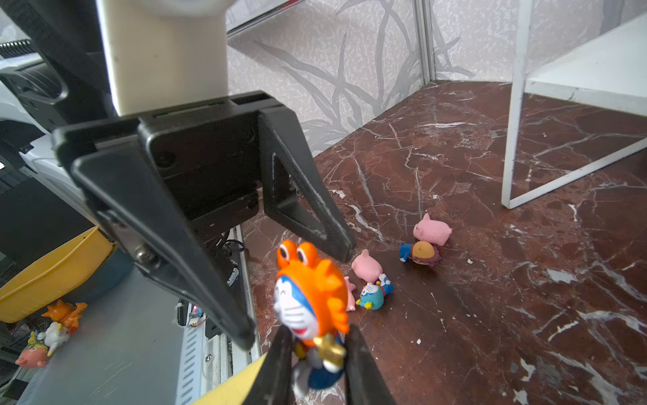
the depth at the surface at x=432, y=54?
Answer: 71.0 cm
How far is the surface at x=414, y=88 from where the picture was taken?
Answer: 77.2 cm
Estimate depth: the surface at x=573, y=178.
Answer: 30.2 cm
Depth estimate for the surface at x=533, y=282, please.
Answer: 24.2 cm
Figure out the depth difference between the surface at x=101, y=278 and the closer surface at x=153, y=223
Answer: 49.6 cm
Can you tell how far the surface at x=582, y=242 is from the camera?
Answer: 25.0 cm
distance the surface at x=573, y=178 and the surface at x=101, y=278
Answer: 94.4 cm
